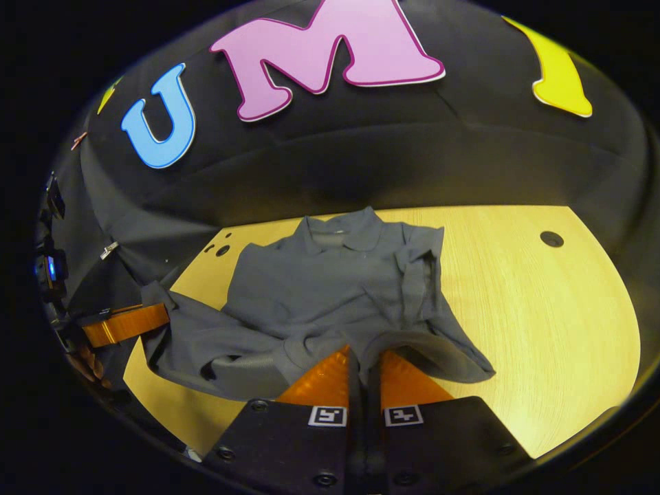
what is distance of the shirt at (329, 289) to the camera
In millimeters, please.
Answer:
318 mm
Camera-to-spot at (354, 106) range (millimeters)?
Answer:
288 mm
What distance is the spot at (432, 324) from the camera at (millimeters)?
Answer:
233 mm
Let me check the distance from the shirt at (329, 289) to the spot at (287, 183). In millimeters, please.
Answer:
309 mm
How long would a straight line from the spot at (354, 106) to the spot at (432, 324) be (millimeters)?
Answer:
381 mm
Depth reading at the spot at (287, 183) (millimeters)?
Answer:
489 mm
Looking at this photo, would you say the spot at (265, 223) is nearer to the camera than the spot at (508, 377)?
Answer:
No
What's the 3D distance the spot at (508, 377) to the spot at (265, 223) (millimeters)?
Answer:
723 mm
